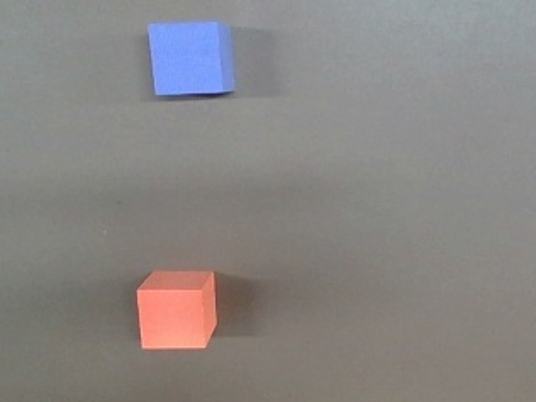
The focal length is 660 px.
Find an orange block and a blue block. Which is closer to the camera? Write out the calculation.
Orange block: pixel (178, 316), depth ≈ 62.6 cm
Blue block: pixel (189, 51), depth ≈ 56.6 cm
Depths: 56.6 < 62.6
Answer: blue block
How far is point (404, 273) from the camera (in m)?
0.678
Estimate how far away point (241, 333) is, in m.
0.693
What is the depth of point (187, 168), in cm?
64.9
